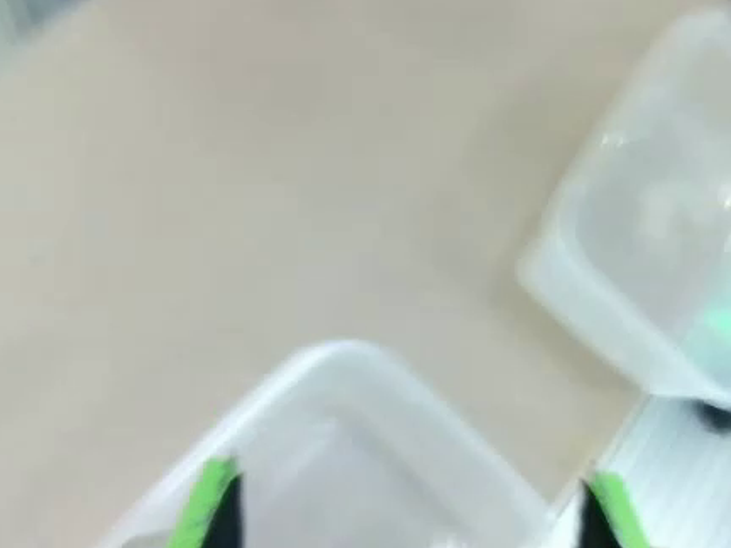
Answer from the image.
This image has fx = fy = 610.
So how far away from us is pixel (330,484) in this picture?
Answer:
About 40.6 centimetres
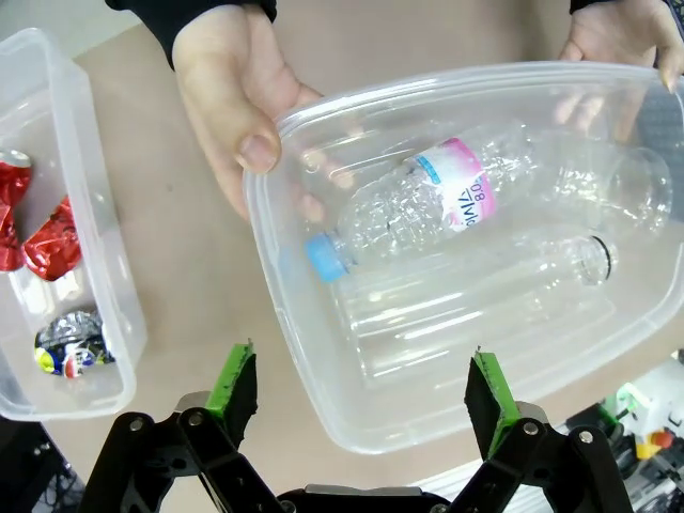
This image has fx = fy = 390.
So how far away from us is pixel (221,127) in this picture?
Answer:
About 14.8 centimetres
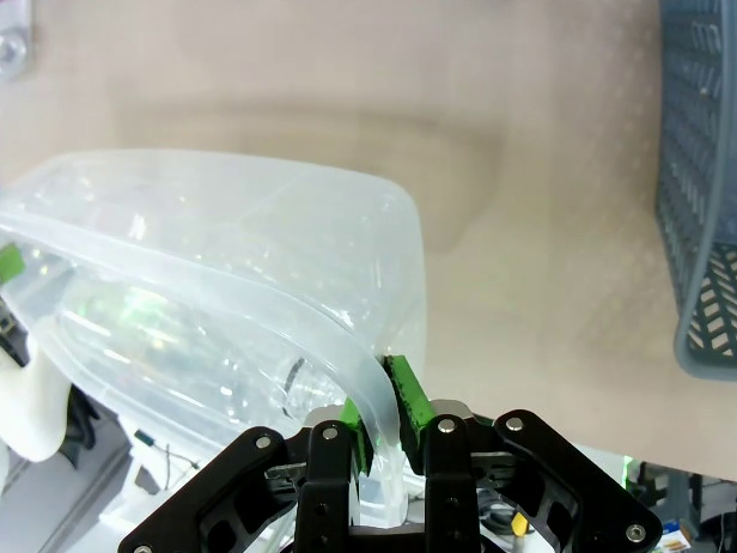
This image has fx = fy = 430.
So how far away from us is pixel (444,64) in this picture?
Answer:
About 24.3 centimetres
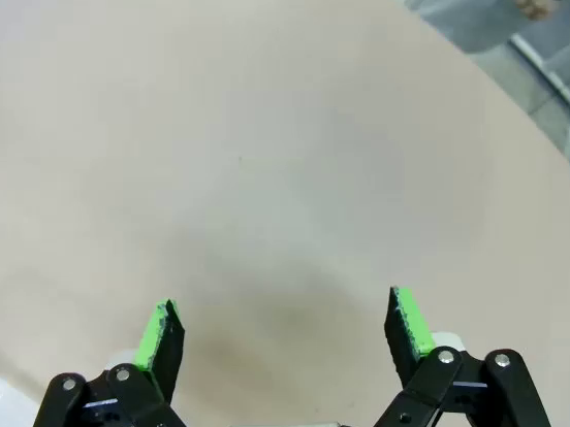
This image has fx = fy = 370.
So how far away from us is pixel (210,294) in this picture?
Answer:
About 23.7 centimetres
